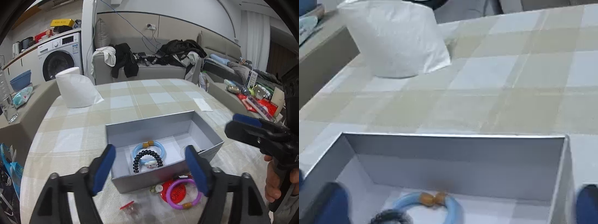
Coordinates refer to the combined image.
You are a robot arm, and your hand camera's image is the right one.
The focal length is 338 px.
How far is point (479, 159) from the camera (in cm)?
22.2
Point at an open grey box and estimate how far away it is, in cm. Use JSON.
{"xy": [454, 154], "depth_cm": 22.8}
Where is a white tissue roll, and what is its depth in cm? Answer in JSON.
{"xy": [394, 39], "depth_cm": 46.0}
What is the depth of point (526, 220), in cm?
21.7
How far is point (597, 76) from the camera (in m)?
0.33
